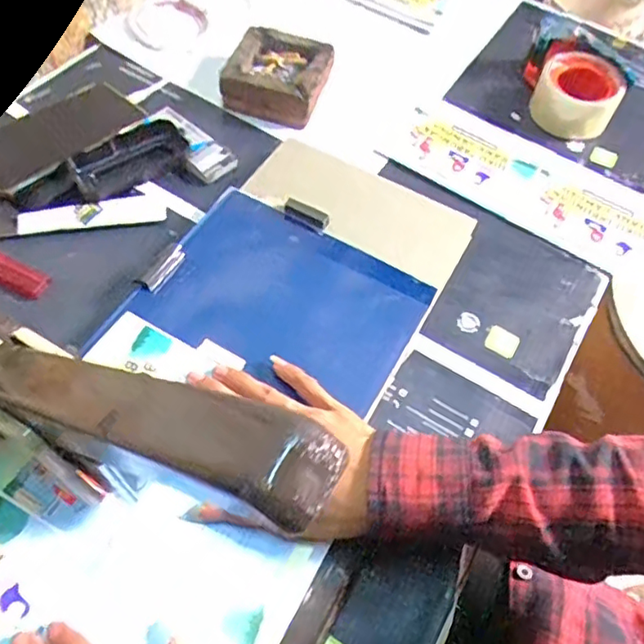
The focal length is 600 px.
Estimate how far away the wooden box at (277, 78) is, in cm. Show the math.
Edge pixels: (226, 62), (322, 89)
Actual size ≈ 10.6 cm
Apparent size = √((322 − 226)² + (89 − 62)²) = 100 px
Depth = focal length × actual size ÷ apparent size = 600 × 10.6 ÷ 100 = 63.6 cm
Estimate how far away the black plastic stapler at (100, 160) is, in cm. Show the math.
Edge pixels: (18, 208), (181, 132)
Actual size ≈ 16.7 cm
Apparent size = √((181 − 18)² + (208 − 132)²) = 180 px
Depth = focal length × actual size ÷ apparent size = 600 × 16.7 ÷ 180 = 55.7 cm
